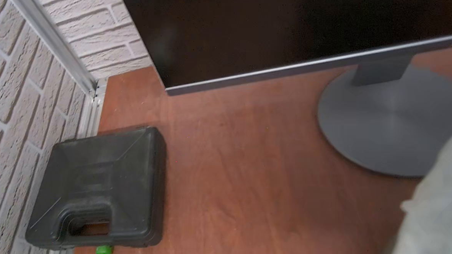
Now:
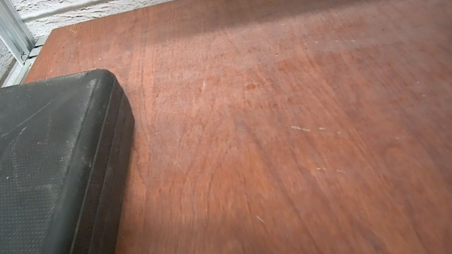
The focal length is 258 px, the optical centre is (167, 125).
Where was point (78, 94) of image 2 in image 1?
[144, 141]
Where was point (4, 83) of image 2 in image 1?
[82, 113]
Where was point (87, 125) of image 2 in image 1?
[151, 156]
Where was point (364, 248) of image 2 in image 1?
[251, 196]
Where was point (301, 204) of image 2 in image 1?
[234, 181]
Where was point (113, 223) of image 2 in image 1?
[163, 191]
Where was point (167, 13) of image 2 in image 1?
hidden
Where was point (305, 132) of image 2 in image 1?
[241, 150]
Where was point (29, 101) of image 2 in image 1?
[123, 143]
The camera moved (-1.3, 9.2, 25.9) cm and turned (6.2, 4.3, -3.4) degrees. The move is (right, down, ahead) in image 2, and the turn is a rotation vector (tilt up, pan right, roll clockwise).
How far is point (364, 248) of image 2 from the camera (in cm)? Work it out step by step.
In image 1: (251, 196)
Lens distortion: small, but non-square pixels can throw off triangulation
Estimated depth: about 14.1 cm
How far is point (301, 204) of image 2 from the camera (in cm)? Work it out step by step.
In image 1: (234, 181)
Lens distortion: small, but non-square pixels can throw off triangulation
Estimated depth: about 16.3 cm
